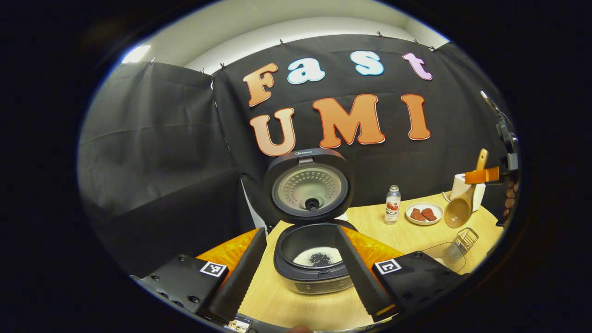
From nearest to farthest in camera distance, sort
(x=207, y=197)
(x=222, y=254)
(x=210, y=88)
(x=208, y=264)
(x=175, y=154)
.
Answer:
(x=208, y=264)
(x=222, y=254)
(x=175, y=154)
(x=207, y=197)
(x=210, y=88)

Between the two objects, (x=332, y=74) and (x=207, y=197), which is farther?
(x=207, y=197)

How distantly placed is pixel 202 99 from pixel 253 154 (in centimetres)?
64.6

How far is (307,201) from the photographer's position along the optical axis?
405 millimetres

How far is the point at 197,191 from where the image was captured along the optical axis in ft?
2.32

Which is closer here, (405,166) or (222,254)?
(222,254)

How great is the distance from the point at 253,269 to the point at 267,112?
35.94 inches

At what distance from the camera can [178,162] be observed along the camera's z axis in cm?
63.0

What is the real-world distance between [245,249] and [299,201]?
0.32 meters

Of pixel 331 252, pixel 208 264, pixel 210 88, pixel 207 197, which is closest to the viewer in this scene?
pixel 208 264

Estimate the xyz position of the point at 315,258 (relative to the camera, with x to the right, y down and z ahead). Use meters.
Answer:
(0.062, 0.329, 0.391)

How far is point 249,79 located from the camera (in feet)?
2.73

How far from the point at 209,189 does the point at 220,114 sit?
648 mm

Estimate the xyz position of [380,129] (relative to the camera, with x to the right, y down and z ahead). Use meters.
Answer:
(0.433, -0.227, 0.640)

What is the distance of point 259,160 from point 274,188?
2.341 ft

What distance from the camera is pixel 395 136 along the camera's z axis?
623mm

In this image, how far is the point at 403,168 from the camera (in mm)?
650

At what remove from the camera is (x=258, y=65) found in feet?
2.56

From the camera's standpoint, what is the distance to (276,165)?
317 millimetres

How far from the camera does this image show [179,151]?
64.4 cm

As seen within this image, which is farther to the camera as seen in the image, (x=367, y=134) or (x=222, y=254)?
(x=367, y=134)

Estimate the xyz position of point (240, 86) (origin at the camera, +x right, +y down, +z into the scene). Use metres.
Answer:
(-0.400, -0.679, 0.868)

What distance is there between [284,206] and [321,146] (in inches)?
18.61
